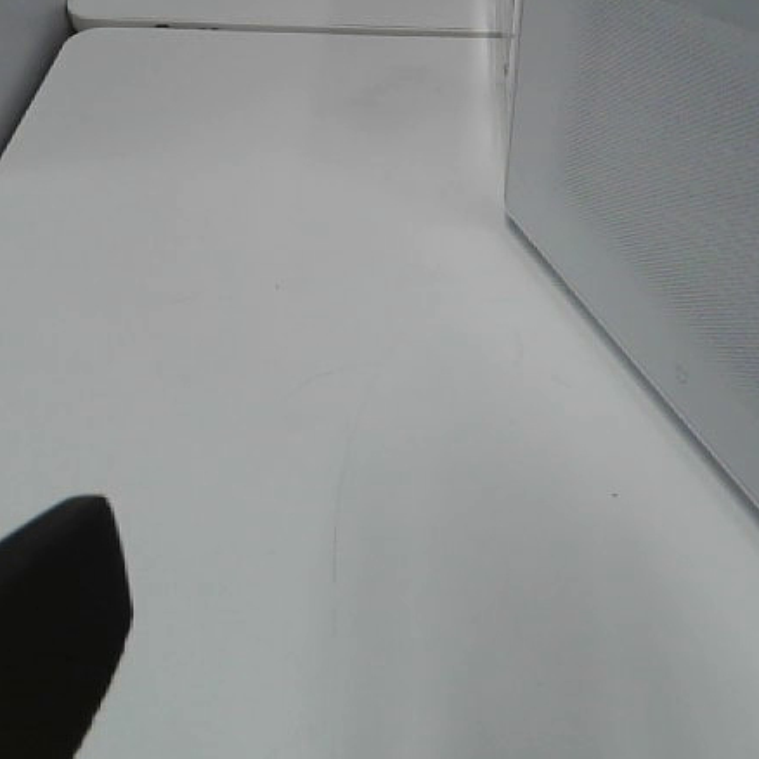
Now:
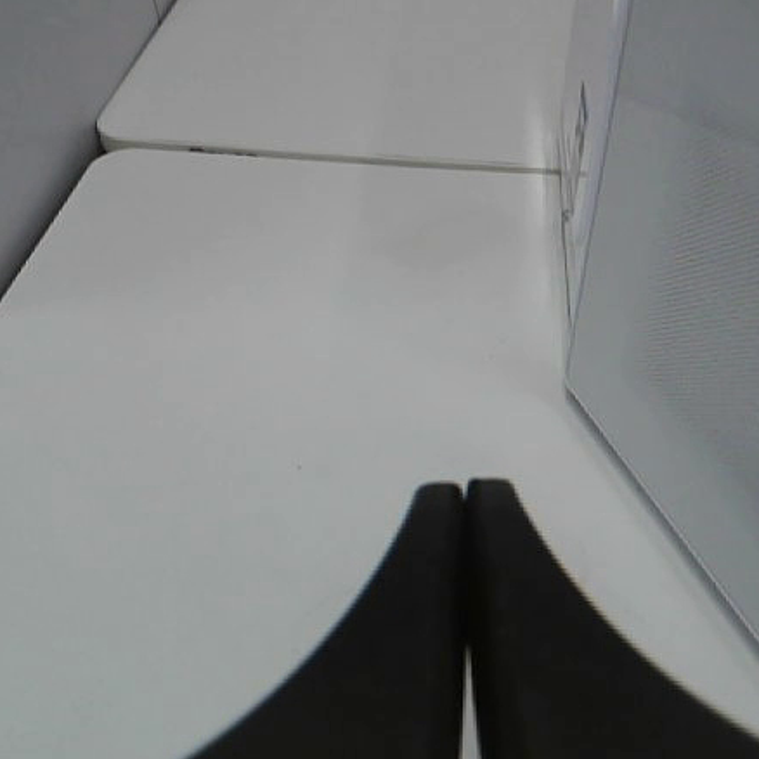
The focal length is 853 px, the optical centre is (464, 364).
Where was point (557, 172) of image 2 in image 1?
[499, 34]
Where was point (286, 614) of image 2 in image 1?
[274, 394]
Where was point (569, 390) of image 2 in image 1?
[508, 216]
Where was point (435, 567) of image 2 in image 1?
on the gripper
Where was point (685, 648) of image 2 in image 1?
[600, 405]
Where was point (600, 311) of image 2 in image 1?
[527, 136]
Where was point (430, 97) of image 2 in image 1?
out of view
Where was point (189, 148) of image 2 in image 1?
[156, 24]
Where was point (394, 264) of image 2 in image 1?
[351, 121]
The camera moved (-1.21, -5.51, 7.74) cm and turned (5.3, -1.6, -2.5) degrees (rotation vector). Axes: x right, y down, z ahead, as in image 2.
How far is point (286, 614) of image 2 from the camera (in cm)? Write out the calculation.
Same point in image 1: (274, 394)
Lens distortion: small
Corrected for the turn = (274, 394) rotated by (-5.3, 1.6, 2.5) degrees = (295, 465)
Disparity in y = 465 - 614 = -149 px
Pixels from centre = 465 - 364 = 101 px
Depth = (focal length * move down - pixels from centre * move ahead) / disparity = (853 * (-5.51) - 101 * 7.74) / (-149) = (-4700.03 - 781.74) / (-149) = -5481.77 / (-149) = 36.8 cm
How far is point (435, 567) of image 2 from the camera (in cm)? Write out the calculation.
Same point in image 1: it moves with the camera, so can't triangulate
Estimated depth: about 9.3 cm
